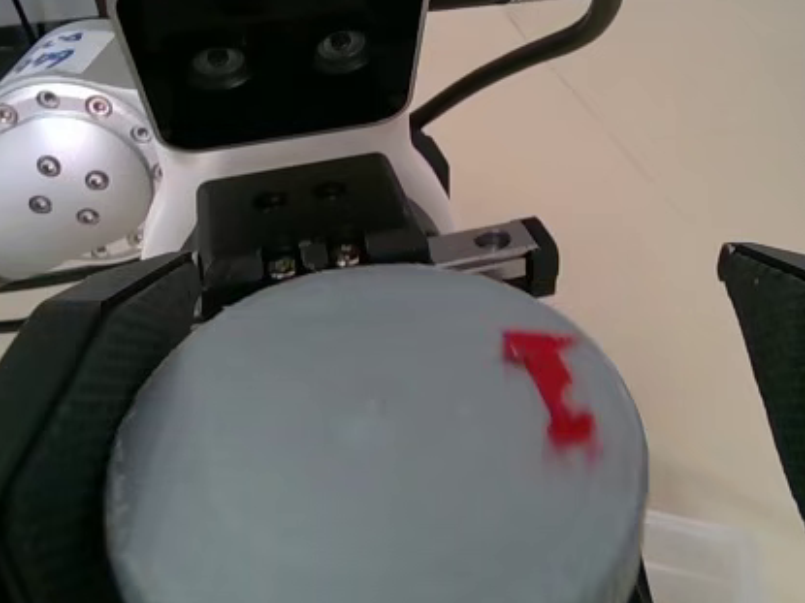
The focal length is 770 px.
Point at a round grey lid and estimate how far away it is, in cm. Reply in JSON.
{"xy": [381, 474], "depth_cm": 6.6}
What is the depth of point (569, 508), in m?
0.063
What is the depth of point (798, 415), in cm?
8.3
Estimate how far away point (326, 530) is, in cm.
6.3
